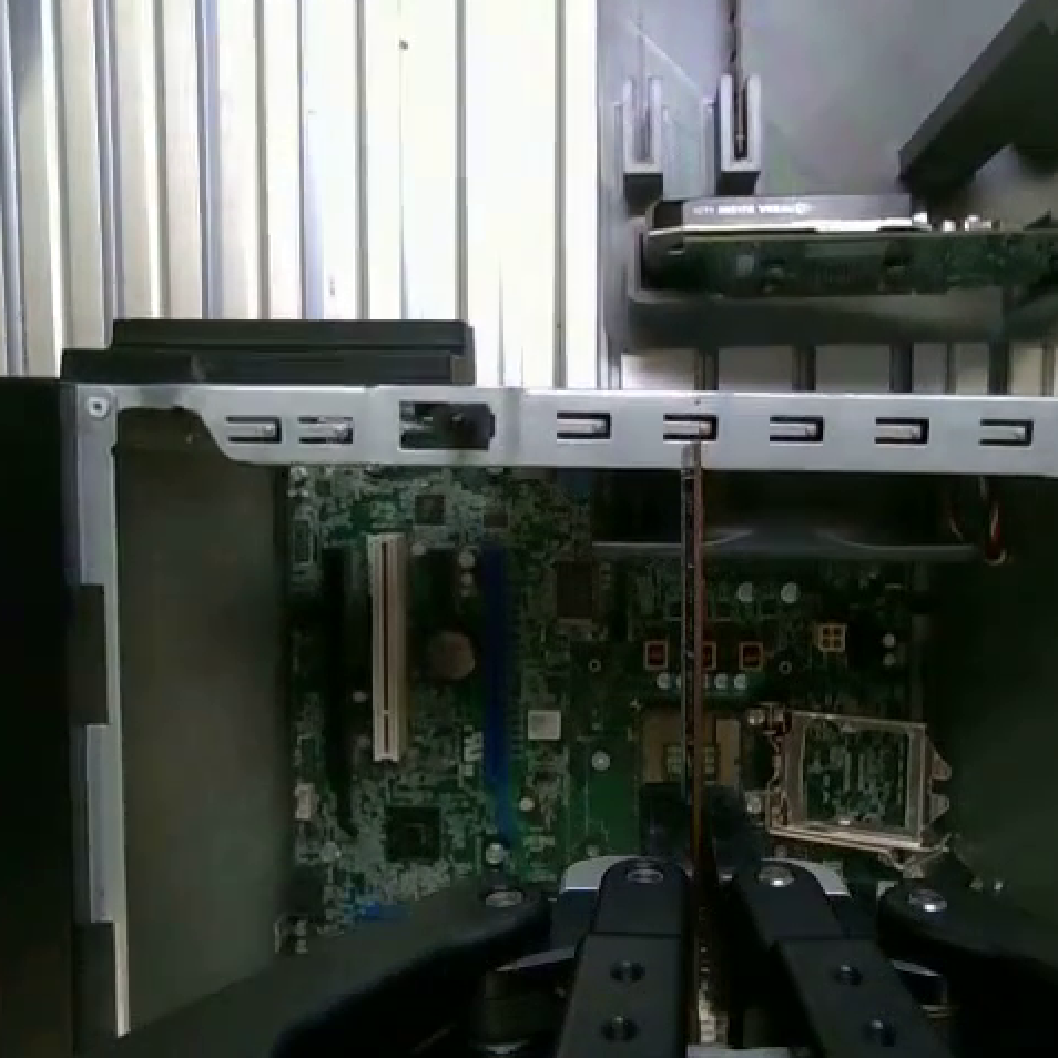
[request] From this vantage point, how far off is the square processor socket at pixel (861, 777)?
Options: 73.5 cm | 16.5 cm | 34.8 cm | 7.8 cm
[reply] 34.8 cm
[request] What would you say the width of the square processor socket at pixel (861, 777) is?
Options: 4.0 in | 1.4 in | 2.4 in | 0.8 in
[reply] 2.4 in
